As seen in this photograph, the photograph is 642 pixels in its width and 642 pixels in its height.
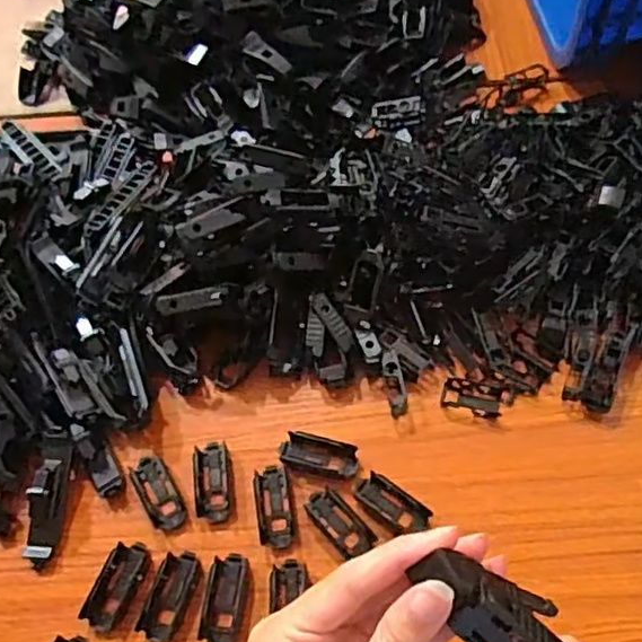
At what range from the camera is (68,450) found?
42.9 centimetres

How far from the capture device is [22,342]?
457 millimetres

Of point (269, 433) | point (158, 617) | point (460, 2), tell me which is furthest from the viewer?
point (460, 2)

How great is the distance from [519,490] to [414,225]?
18.5 cm

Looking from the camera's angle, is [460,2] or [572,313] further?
[460,2]

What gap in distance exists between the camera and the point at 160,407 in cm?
45.7

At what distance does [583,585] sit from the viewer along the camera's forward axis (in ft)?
1.230

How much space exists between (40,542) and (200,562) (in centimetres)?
9.8

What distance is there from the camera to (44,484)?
41.5 centimetres

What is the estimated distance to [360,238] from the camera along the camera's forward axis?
1.570 ft

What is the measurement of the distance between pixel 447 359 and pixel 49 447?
0.260m

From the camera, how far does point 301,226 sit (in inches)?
17.87

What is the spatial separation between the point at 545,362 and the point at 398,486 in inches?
5.25

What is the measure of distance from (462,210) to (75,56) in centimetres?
36.8

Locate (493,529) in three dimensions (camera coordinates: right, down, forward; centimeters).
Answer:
(10.4, 12.6, 39.5)

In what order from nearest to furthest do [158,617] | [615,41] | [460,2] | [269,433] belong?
[158,617], [269,433], [615,41], [460,2]

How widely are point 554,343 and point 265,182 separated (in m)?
0.222

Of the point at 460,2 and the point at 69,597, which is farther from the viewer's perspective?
the point at 460,2

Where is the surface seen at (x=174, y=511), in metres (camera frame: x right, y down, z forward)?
(-0.090, 0.119, 0.423)

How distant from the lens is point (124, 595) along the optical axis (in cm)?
39.5

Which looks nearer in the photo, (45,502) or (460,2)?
(45,502)

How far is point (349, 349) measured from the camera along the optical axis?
17.60 inches

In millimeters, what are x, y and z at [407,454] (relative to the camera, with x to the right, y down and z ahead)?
(55, 84, 422)
